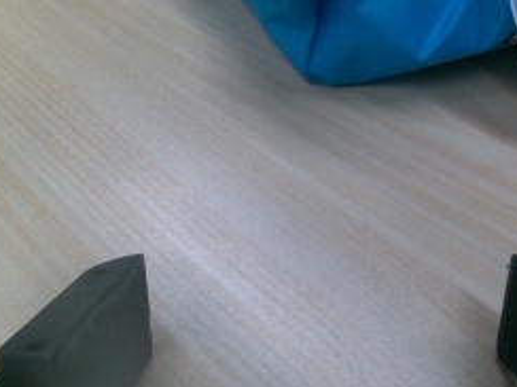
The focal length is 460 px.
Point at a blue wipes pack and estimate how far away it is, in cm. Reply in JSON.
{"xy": [376, 32], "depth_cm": 12.1}
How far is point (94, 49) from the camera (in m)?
0.154
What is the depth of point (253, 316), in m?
0.107
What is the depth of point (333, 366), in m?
0.101
